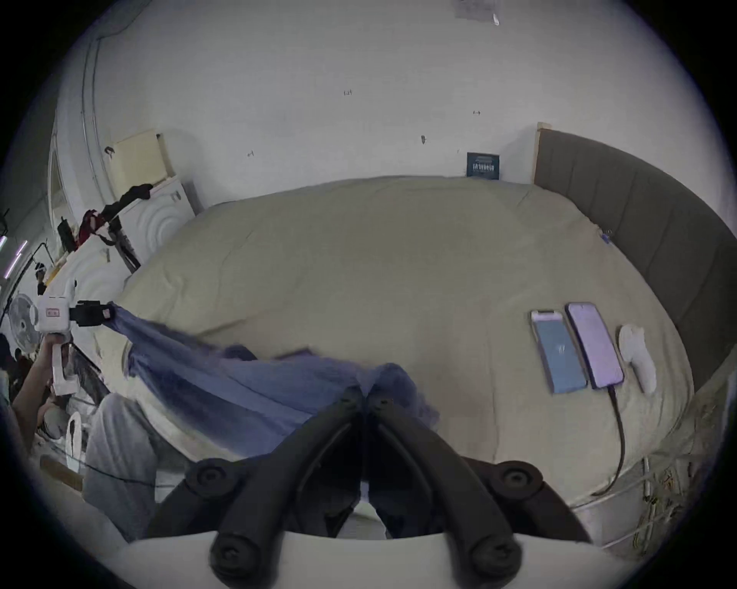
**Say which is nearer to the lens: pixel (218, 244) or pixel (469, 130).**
Pixel (218, 244).

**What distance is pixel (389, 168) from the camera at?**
100.1cm.

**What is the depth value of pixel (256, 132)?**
90.7cm.

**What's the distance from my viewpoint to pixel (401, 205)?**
63.5cm.

